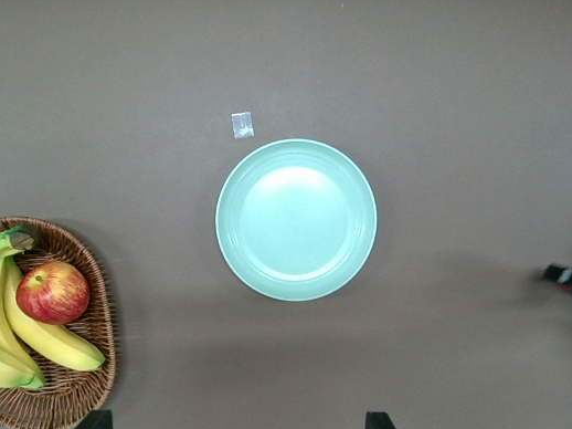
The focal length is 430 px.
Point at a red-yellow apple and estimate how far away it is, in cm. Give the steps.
Pixel: (54, 290)
Edges: (53, 261), (53, 323)
Span in pixels = 323 - 261 = 62 px
True span ≈ 7.2 cm
Depth = focal length × true span / span in pixels = 430 × 7.2 / 62 = 49.9 cm
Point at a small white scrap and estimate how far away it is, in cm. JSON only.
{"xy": [243, 127], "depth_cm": 53.2}
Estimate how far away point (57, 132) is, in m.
0.531
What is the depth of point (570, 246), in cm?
55.6
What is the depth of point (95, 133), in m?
0.531
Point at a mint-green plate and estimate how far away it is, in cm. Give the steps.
Pixel: (297, 210)
Edges: (295, 139), (295, 300)
Span in pixels = 300 - 139 = 161 px
True span ≈ 19.7 cm
Depth = focal length × true span / span in pixels = 430 × 19.7 / 161 = 52.6 cm
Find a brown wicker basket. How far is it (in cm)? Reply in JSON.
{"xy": [49, 409], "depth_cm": 56.1}
